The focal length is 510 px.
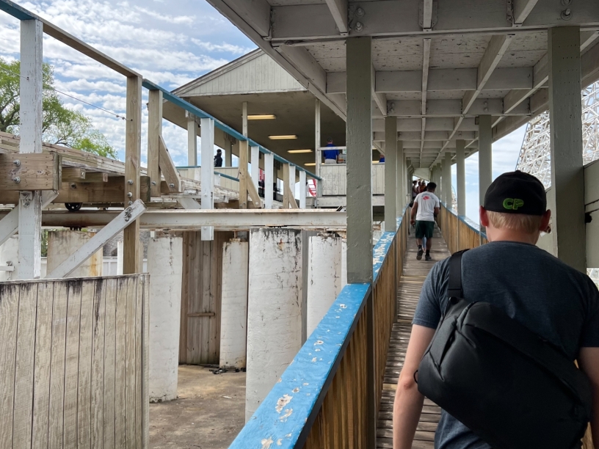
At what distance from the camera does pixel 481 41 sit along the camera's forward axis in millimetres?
5165

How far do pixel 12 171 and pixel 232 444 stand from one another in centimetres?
497

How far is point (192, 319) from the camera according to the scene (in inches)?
538

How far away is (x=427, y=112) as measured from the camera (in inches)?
325

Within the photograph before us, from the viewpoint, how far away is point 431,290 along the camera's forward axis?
1669 millimetres

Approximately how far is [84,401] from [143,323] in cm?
158

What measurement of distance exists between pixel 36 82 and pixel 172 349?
6.17 metres

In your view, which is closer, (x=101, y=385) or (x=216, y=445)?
(x=101, y=385)

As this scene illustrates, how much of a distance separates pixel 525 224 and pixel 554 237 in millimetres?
2403

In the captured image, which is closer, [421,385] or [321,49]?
[421,385]

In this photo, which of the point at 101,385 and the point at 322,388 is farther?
the point at 101,385

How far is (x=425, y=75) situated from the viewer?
5.92 meters

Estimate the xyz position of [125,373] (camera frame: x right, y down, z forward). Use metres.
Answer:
(-2.21, 1.89, 6.56)

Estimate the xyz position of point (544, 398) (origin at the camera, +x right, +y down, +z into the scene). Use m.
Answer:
(0.65, 0.46, 1.33)

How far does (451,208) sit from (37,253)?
15216 mm

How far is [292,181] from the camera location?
1572 centimetres

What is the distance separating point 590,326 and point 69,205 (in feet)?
30.2

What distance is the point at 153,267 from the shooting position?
10.0 m

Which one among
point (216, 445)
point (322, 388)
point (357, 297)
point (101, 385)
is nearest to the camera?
point (322, 388)

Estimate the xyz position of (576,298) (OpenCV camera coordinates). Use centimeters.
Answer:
(82, 22, 148)

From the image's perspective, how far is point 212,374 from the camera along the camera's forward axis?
40.3 feet

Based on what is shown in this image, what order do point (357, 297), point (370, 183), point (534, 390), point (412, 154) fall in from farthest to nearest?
1. point (412, 154)
2. point (370, 183)
3. point (357, 297)
4. point (534, 390)

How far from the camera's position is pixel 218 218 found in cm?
869
